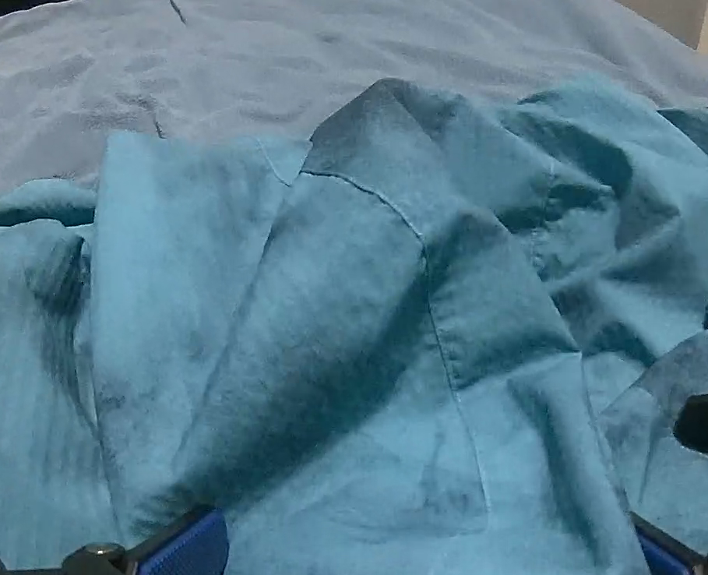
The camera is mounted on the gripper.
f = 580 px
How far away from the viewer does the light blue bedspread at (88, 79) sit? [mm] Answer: It's roughly 499 millimeters from the lens.
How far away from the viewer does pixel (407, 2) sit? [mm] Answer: It's roughly 710 millimeters from the lens.
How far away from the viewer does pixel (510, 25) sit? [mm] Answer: It's roughly 656 millimeters from the lens.
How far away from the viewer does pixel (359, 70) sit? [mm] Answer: It's roughly 536 millimeters from the lens.
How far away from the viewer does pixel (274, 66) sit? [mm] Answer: It's roughly 540 millimeters from the lens.
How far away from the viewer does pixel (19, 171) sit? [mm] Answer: It's roughly 348 millimeters from the lens.
